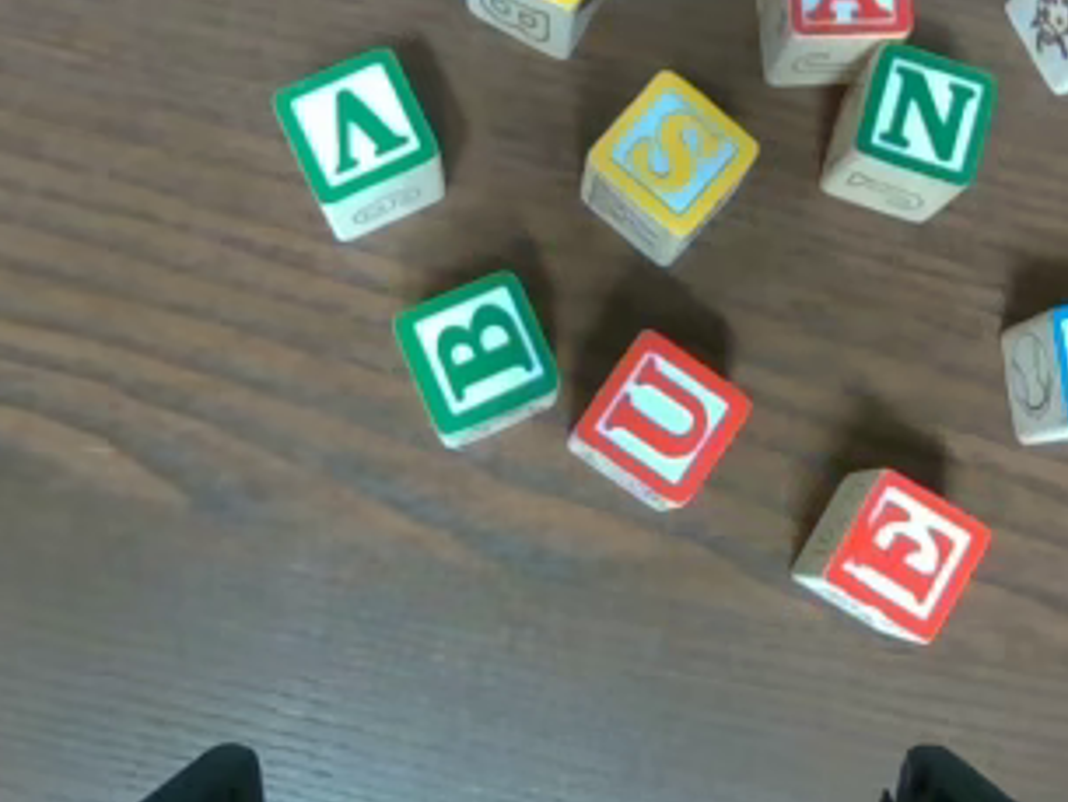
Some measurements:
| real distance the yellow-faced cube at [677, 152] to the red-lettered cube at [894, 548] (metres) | 0.103 |
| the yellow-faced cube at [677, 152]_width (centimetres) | 3.7 |
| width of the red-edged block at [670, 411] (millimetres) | 30 |
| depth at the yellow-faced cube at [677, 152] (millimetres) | 263 |
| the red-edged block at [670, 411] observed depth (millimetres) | 256 |
